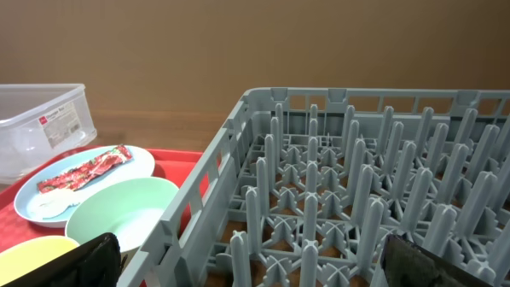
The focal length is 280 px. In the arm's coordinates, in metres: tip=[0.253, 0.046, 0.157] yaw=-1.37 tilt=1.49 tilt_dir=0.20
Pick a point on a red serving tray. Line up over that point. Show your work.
Red serving tray: pixel (7, 231)
Spot straight below the gripper: below the image
Gap right in the image ≈ -0.315 m
Gap up in the image ≈ 0.179 m
Image right, in the arm's axes = (cos(yaw), sin(yaw)) = (cos(-1.37), sin(-1.37)) = (0.199, -0.980)
Image up, in the arm's axes = (-sin(yaw), cos(yaw)) = (0.980, 0.199)
Move = gap right * image right + gap up * image up = -0.315 * (0.199, -0.980) + 0.179 * (0.980, 0.199) = (0.113, 0.344) m
Target = tip + move = (0.253, 0.046) + (0.113, 0.344) = (0.366, 0.390) m
Distance to move = sqrt(0.113^2 + 0.344^2) = 0.362 m
Lined up before moving (within 0.02 m)? 0.362 >= 0.02, so no
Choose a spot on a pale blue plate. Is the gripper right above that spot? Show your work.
Pale blue plate: pixel (137, 168)
Spot straight below the gripper: below the image
Gap right in the image ≈ -0.190 m
Gap up in the image ≈ 0.299 m
Image right, in the arm's axes = (cos(yaw), sin(yaw)) = (cos(-1.37), sin(-1.37)) = (0.199, -0.980)
Image up, in the arm's axes = (-sin(yaw), cos(yaw)) = (0.980, 0.199)
Move = gap right * image right + gap up * image up = -0.190 * (0.199, -0.980) + 0.299 * (0.980, 0.199) = (0.255, 0.246) m
Target = tip + move = (0.253, 0.046) + (0.255, 0.246) = (0.508, 0.292) m
Distance to move = sqrt(0.255^2 + 0.246^2) = 0.354 m
Lined up (within 0.02 m)? 0.354 >= 0.02, so no
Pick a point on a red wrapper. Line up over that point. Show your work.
Red wrapper: pixel (72, 179)
Spot straight below the gripper: below the image
Gap right in the image ≈ -0.276 m
Gap up in the image ≈ 0.266 m
Image right, in the arm's axes = (cos(yaw), sin(yaw)) = (cos(-1.37), sin(-1.37)) = (0.199, -0.980)
Image up, in the arm's axes = (-sin(yaw), cos(yaw)) = (0.980, 0.199)
Move = gap right * image right + gap up * image up = -0.276 * (0.199, -0.980) + 0.266 * (0.980, 0.199) = (0.206, 0.323) m
Target = tip + move = (0.253, 0.046) + (0.206, 0.323) = (0.459, 0.369) m
Distance to move = sqrt(0.206^2 + 0.323^2) = 0.383 m
Lined up before moving (within 0.02 m)? 0.383 >= 0.02, so no
